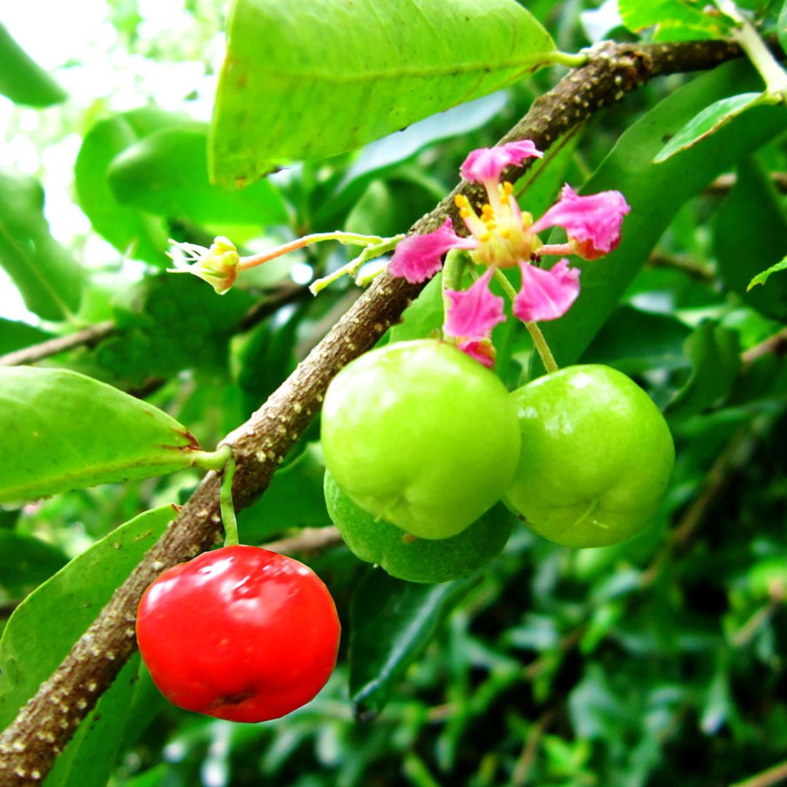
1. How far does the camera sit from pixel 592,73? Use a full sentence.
From the viewpoint of this photo, pixel 592,73 is 16.7 centimeters away.
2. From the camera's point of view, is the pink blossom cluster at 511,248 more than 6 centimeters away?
yep
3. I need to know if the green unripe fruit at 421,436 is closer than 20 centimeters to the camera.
yep
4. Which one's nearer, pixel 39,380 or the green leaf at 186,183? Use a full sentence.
Depth-wise, of pixel 39,380 and the green leaf at 186,183, the nearer is pixel 39,380.
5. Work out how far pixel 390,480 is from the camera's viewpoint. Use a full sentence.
In this image, the depth of pixel 390,480 is roughly 12.3 centimeters.
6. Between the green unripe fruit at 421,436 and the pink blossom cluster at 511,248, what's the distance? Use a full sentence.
The green unripe fruit at 421,436 and the pink blossom cluster at 511,248 sit about 2.6 centimeters from each other.
